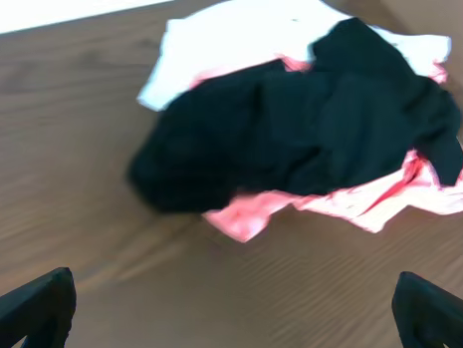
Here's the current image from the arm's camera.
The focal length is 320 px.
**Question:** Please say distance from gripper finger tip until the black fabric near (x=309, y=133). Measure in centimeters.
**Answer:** 18.8 cm.

